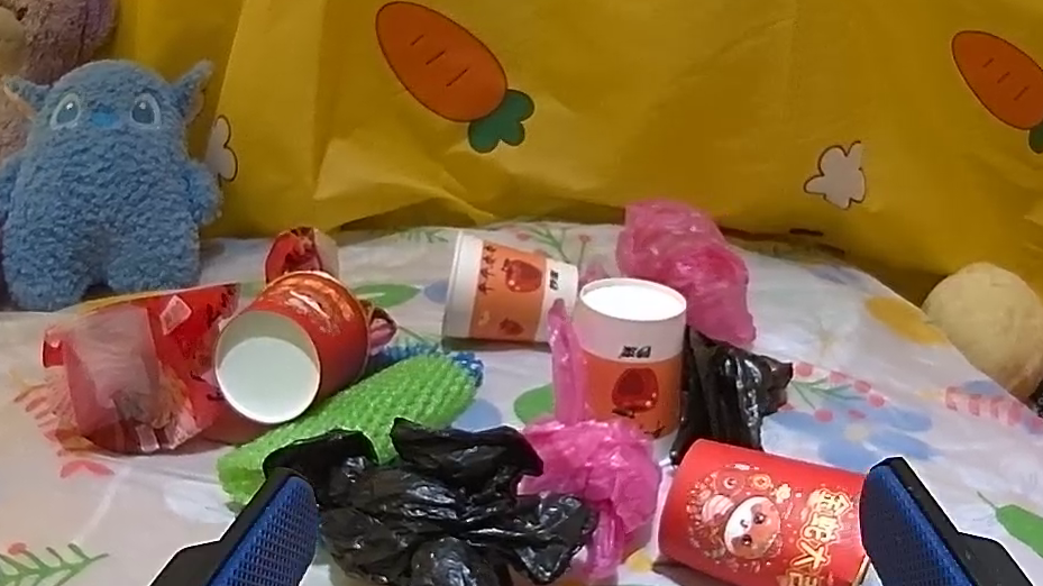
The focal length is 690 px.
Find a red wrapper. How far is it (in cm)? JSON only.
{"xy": [133, 384], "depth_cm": 28.7}
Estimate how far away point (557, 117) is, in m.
0.586
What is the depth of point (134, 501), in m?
0.254
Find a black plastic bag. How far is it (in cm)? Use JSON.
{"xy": [738, 388], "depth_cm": 33.8}
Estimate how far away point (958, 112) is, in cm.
61.6
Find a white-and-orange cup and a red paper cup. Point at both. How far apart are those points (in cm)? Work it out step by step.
White-and-orange cup: at (500, 287), depth ≈ 42.0 cm
Red paper cup: at (768, 525), depth ≈ 23.4 cm
Gap in the image plane ≈ 14.8 cm
Depth gap = 42.0 − 23.4 = 18.6 cm
Straight-line distance = √(gap in the image plane² + depth gap²) = √(14.8² + 18.6²) = 23.8 cm
